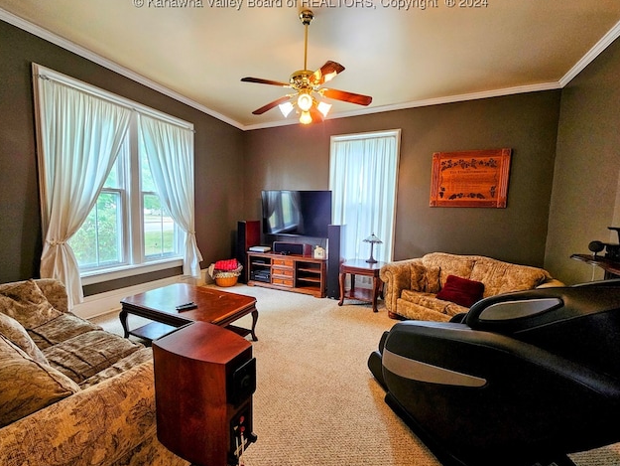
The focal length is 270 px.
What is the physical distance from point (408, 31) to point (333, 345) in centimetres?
290

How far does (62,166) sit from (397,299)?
3758 mm

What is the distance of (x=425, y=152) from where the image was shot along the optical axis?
12.3 ft

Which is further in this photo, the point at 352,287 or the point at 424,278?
the point at 352,287

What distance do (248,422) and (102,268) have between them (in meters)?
3.06

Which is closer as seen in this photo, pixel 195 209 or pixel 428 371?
pixel 428 371

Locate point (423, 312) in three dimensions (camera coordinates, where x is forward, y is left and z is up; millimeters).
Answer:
(2760, -1172, -824)

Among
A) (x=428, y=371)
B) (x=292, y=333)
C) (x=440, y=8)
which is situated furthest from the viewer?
(x=292, y=333)

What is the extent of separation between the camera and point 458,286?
2.83 metres

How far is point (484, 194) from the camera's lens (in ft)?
11.3

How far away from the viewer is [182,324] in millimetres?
2072

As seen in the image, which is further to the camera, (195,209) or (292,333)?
(195,209)

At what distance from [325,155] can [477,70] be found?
7.35 feet

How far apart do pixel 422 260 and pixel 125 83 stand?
423cm

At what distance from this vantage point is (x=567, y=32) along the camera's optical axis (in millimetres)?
2228

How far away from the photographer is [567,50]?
2466mm

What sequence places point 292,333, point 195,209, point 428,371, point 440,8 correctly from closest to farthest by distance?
point 428,371 < point 440,8 < point 292,333 < point 195,209

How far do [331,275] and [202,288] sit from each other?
1797 millimetres

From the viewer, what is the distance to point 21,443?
73 cm

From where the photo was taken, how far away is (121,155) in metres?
3.24

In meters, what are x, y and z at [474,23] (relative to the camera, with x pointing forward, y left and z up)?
(2.15, -1.34, 1.70)

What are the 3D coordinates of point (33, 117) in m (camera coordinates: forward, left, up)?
(2.47, 2.57, 1.07)

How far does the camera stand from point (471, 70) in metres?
2.86
